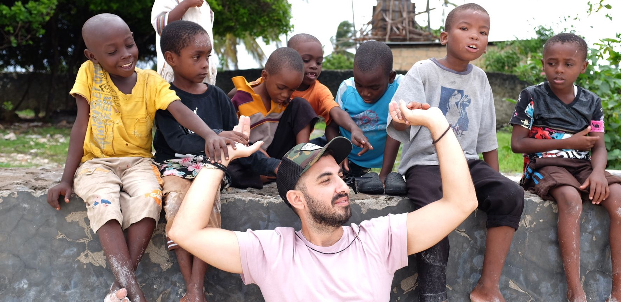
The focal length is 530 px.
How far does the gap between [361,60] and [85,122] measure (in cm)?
177

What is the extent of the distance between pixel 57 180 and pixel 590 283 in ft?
10.9

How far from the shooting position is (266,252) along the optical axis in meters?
2.28

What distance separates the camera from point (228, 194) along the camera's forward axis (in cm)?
303

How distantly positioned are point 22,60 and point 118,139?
38.5 feet

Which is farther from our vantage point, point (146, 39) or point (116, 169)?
point (146, 39)

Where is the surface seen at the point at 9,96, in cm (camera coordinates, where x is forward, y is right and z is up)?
(1264, -712, 128)

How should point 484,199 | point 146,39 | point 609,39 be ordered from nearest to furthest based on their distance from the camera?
point 484,199
point 609,39
point 146,39

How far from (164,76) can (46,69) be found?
436 inches

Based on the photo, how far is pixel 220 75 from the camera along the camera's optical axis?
42.7ft

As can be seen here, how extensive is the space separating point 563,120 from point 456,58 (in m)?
0.79

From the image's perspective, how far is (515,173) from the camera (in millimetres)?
6059

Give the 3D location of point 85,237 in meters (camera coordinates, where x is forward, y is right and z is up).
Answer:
(2.88, -1.21, -0.47)

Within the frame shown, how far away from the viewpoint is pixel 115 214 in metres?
2.53

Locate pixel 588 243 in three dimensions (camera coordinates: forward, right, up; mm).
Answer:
(3150, 1641, -543)

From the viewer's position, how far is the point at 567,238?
2.99m

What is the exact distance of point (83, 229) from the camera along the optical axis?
2.88 metres

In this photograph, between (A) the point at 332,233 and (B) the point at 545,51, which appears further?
(B) the point at 545,51

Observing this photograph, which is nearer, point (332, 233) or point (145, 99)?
point (332, 233)

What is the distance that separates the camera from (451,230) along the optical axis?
2346 mm

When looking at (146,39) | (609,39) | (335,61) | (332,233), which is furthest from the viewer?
(335,61)

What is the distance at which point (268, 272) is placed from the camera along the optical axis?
7.47 feet

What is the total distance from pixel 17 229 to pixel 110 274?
54 centimetres
